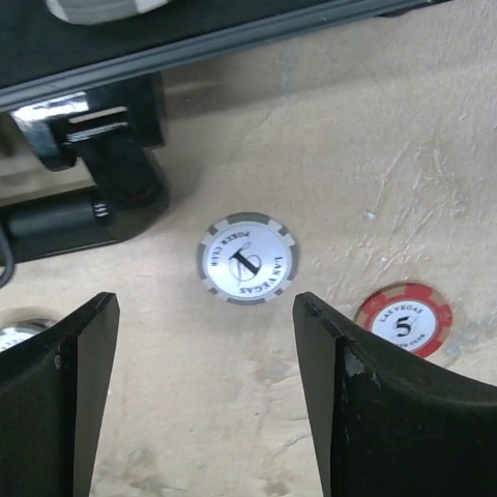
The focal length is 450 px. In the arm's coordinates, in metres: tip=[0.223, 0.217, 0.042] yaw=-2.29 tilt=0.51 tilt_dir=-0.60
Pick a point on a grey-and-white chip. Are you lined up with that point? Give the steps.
Grey-and-white chip: pixel (249, 251)
Going straight down, the gripper lands at: (211, 261)
Offset right in the picture ~ 0.015 m
Offset up in the picture ~ 0.005 m
Picture right, in the arm's axes = (cos(yaw), sin(yaw)) = (cos(-2.29), sin(-2.29)) = (-0.659, -0.752)
Picture up, in the arm's axes = (-sin(yaw), cos(yaw)) = (0.752, -0.659)
Move = offset right * picture right + offset up * picture up = 0.015 * (-0.659, -0.752) + 0.005 * (0.752, -0.659) = (-0.006, -0.015) m
Goal = tip + move = (0.223, 0.217) + (-0.006, -0.015) = (0.217, 0.202) m
Length of the move = sqrt((-0.006)**2 + (-0.015)**2) = 0.016 m
Lined up (within 0.02 m)? 0.016 < 0.02, so yes
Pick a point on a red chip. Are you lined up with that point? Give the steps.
Red chip: pixel (404, 313)
Going straight down, the gripper lands at: (211, 261)
Offset right in the picture ~ 0.079 m
Offset up in the picture ~ -0.021 m
Picture right, in the arm's axes = (cos(yaw), sin(yaw)) = (cos(-2.29), sin(-2.29)) = (-0.659, -0.752)
Picture up, in the arm's axes = (-sin(yaw), cos(yaw)) = (0.752, -0.659)
Move = offset right * picture right + offset up * picture up = 0.079 * (-0.659, -0.752) + (-0.021) * (0.752, -0.659) = (-0.068, -0.046) m
Goal = tip + move = (0.223, 0.217) + (-0.068, -0.046) = (0.155, 0.171) m
Length of the move = sqrt((-0.068)**2 + (-0.046)**2) = 0.082 m
Lined up (within 0.02 m)? 0.082 >= 0.02, so no
